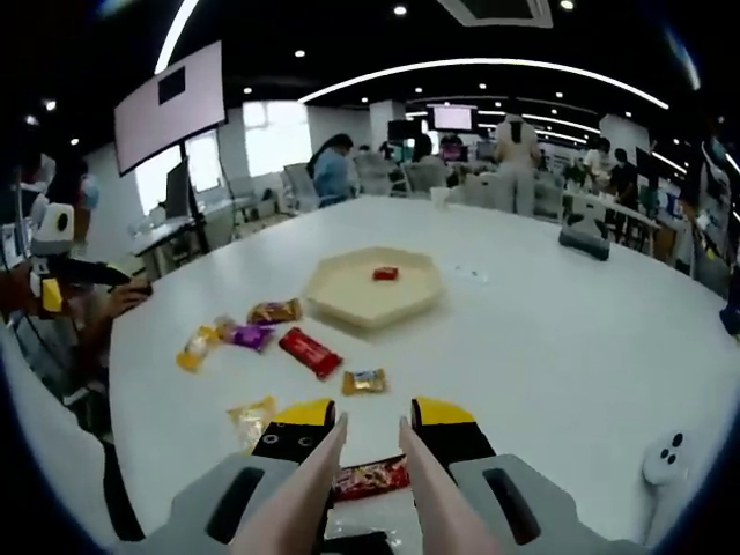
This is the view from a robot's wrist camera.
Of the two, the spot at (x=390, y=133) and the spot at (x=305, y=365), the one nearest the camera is the spot at (x=305, y=365).
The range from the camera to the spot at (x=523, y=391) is 0.7 ft.
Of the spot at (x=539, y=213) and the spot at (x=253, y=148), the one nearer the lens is the spot at (x=539, y=213).
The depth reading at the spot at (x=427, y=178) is 6.7 ft.
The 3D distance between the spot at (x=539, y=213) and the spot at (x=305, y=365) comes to 9.1 ft.
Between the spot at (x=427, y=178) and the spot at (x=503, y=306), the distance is 6.6 ft.
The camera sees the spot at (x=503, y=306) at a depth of 1.1 ft.
